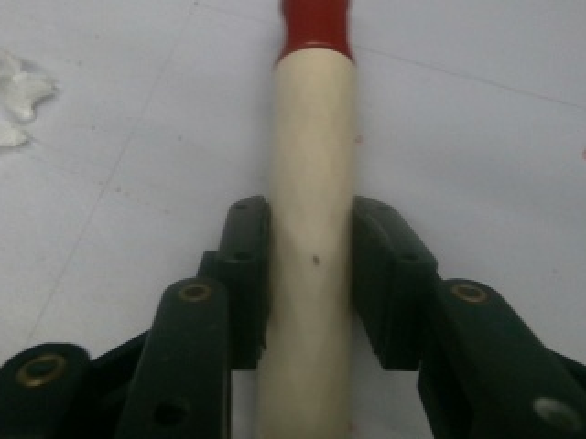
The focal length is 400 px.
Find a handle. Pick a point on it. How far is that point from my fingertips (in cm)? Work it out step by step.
Where the fingertips would meet: at (307, 250), depth ≈ 11.2 cm
Handle: at (310, 154), depth ≈ 9.3 cm
Ahead = object depth − fingertip depth = 9.3 − 11.2 = -1.9 cm
Right of the fingertips ≈ -0.1 cm
Down from the fingertips ≈ -2.4 cm
Distance = √(ahead² + right² + down²) = √((-1.9)² + (-0.1)² + (-2.4)²) = 3.1 cm
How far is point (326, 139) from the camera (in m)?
0.094
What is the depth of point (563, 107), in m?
0.127
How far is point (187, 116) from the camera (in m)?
0.124
